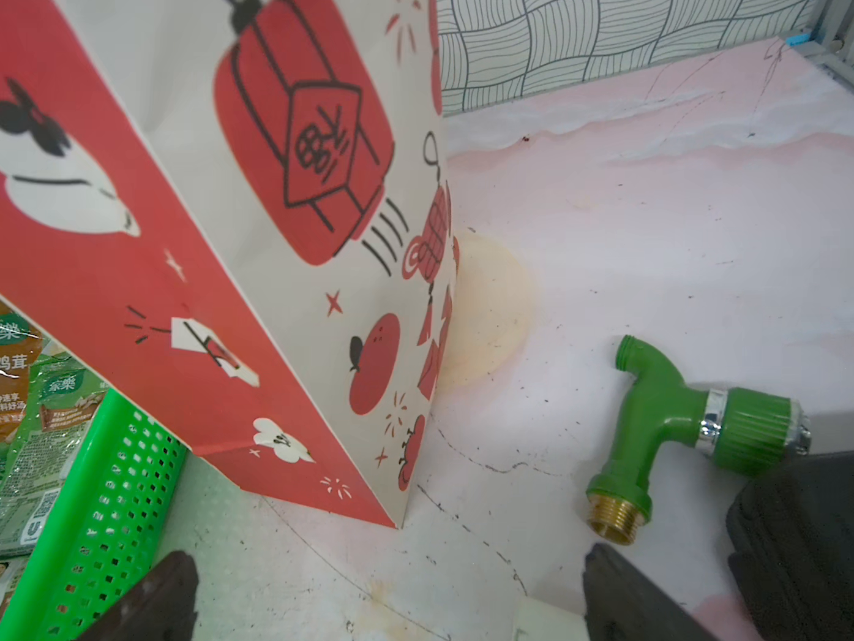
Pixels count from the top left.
To bring the jaws onto the bag at (x=166, y=148) vertically in the wrist view, the gripper should travel 8.2 cm up.
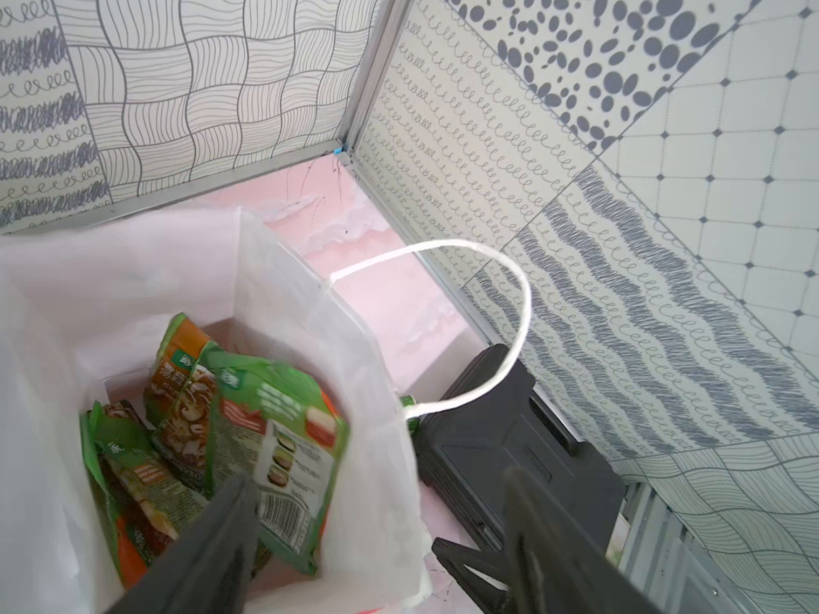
To bring the jaws onto the bag at (x=33, y=539) vertically in the wrist view, the gripper should travel 6.3 cm down.
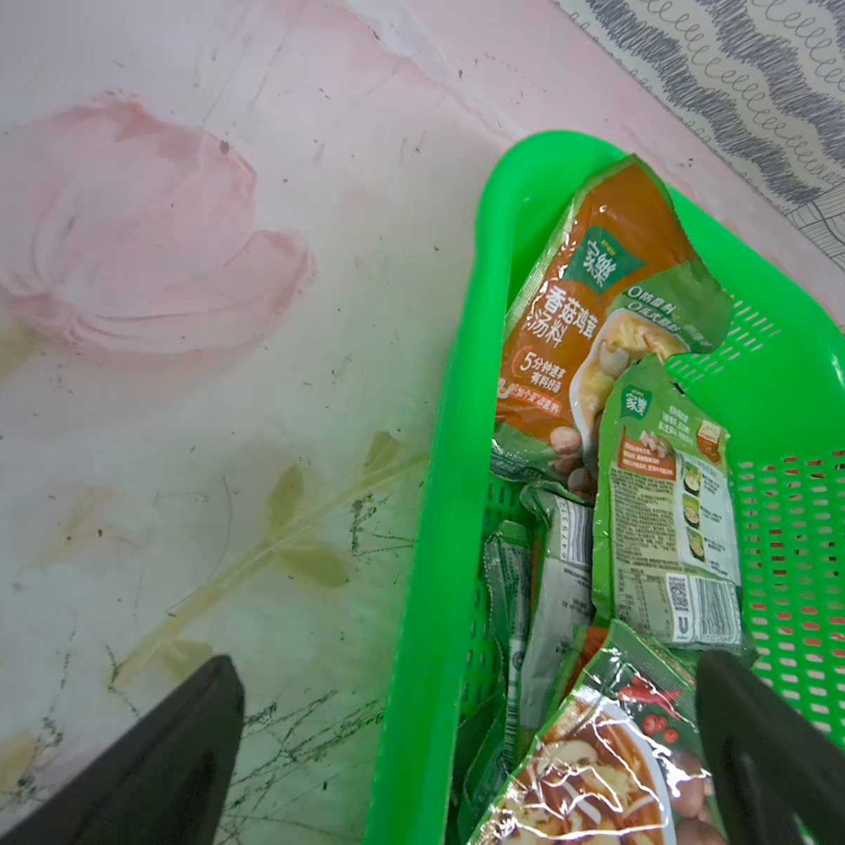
To bring the jaws onto the packet at (x=621, y=297) vertically in the wrist view, the gripper should travel 2.7 cm up.
